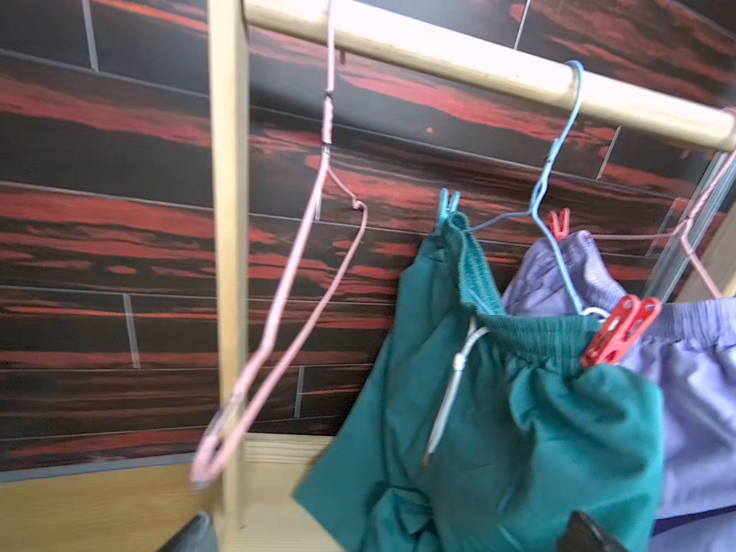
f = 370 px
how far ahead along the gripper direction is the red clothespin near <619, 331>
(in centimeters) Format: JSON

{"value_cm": 14.2}

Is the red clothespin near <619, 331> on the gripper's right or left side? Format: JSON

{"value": "right"}

